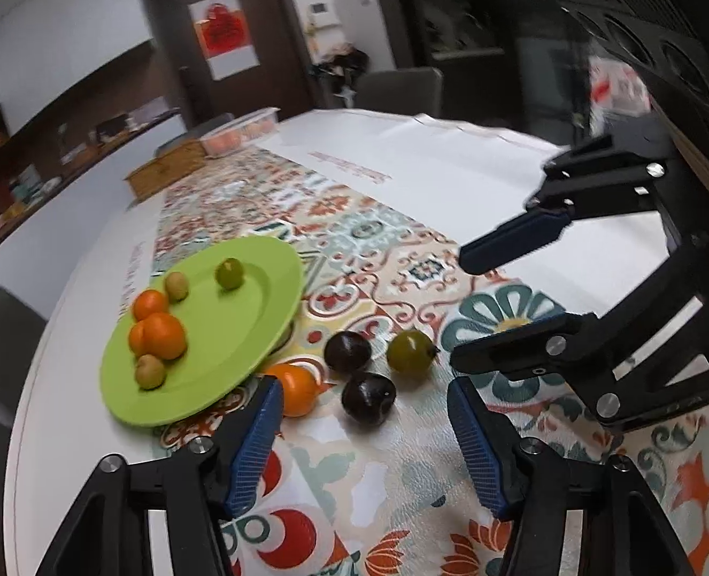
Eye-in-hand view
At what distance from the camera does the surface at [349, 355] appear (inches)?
roughly 7.4 inches
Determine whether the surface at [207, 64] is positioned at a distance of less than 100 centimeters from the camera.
nope
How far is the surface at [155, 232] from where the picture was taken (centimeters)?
roughly 54.3 centimeters
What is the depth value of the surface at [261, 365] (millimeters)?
roughly 223 millimeters
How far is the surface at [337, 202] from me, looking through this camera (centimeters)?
roughly 39.1 centimeters
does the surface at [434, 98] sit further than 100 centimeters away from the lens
nope
